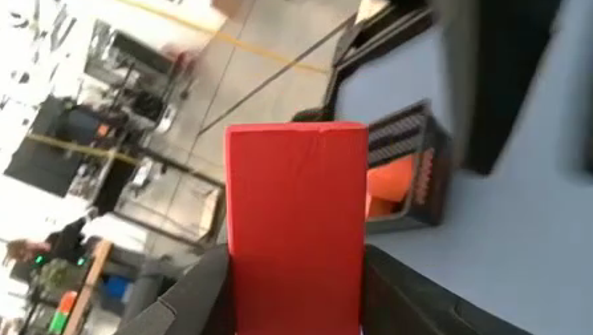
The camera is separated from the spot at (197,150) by 4.64 m.
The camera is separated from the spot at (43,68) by 3.97 m.
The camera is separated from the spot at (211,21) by 5.04 m.
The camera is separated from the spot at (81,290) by 2.29 m.
